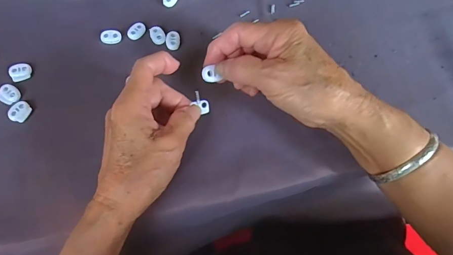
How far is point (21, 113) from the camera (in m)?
0.33
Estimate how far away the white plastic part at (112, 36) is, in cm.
35.7
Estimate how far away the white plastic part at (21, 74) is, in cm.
34.2
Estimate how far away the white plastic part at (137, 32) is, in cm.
36.0
